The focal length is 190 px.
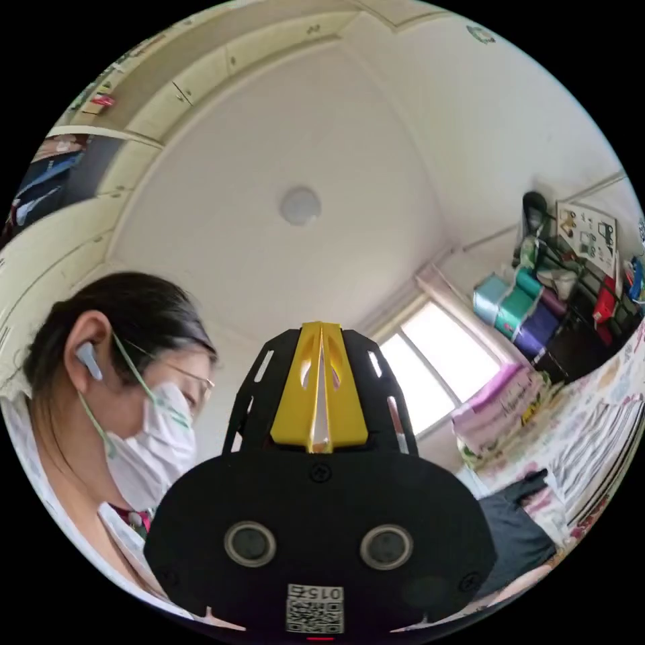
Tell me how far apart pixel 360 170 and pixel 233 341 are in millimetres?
2980

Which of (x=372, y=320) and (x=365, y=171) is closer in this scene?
(x=365, y=171)

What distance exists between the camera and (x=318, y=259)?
260.5 cm

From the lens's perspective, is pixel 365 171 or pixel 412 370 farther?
pixel 412 370

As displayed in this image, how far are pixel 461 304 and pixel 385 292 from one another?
1.357 m

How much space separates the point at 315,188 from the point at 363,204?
2.376ft

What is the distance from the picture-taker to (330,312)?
3205 millimetres

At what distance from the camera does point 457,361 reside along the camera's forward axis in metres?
2.352

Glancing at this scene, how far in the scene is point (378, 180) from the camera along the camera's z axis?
212.3 centimetres

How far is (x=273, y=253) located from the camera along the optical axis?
2.368 m

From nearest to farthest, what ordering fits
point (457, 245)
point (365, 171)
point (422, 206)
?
1. point (365, 171)
2. point (422, 206)
3. point (457, 245)

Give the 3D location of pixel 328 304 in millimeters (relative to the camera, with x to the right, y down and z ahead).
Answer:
(120, -403, 3100)

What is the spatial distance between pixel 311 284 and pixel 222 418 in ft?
6.969

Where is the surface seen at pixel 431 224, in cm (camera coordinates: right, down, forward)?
(194.5, -185.2, 275.4)

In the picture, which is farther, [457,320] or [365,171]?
[457,320]

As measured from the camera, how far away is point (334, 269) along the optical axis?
276.4 cm

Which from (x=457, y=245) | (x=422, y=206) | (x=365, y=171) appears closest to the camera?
(x=365, y=171)

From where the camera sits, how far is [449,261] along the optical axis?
3.043 m

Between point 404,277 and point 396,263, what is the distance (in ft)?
1.268

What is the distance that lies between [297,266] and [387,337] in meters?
2.011

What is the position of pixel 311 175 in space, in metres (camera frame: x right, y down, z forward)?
(-0.127, -1.899, 1.908)

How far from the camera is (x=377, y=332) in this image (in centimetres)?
334.6

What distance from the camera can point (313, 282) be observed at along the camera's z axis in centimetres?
279.1
